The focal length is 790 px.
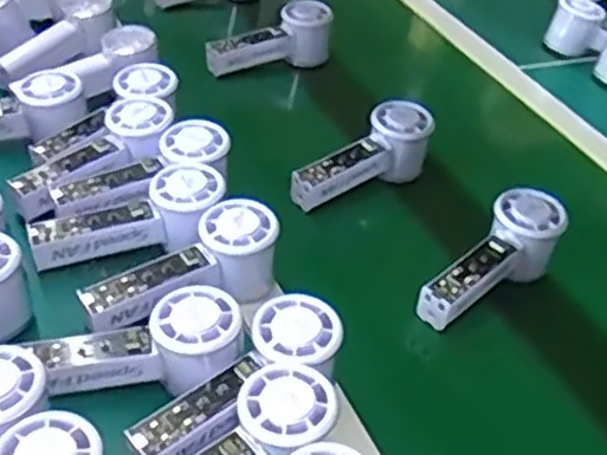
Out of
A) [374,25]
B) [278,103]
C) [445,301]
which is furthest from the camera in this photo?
[374,25]

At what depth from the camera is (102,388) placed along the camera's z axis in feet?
1.65

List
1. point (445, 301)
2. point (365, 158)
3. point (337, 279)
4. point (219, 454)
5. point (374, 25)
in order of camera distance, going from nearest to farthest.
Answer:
point (219, 454) < point (445, 301) < point (365, 158) < point (337, 279) < point (374, 25)

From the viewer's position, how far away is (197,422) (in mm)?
466

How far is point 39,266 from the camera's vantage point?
1.900 feet

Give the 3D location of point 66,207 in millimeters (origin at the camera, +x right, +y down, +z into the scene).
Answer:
(-187, -16, 616)

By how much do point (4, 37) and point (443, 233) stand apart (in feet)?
1.69

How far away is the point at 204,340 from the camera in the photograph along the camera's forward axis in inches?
19.05

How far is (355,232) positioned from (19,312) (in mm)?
368

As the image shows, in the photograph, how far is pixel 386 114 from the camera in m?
0.75

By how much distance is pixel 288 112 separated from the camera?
97.9 centimetres

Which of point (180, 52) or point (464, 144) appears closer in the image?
point (180, 52)

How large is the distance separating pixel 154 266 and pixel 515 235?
0.949 ft

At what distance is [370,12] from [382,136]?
0.68 metres

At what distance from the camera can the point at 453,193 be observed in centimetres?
77.9

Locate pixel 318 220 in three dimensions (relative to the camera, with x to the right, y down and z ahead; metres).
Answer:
(0.015, -0.007, 0.798)

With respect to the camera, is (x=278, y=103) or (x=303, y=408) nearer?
(x=303, y=408)

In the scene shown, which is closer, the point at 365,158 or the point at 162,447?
the point at 162,447

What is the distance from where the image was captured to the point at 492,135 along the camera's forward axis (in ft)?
4.36

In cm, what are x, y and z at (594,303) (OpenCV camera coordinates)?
(31.7, 8.3, 87.0)

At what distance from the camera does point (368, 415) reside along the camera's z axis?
820 millimetres

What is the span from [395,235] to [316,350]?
0.32 meters

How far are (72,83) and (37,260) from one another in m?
0.19
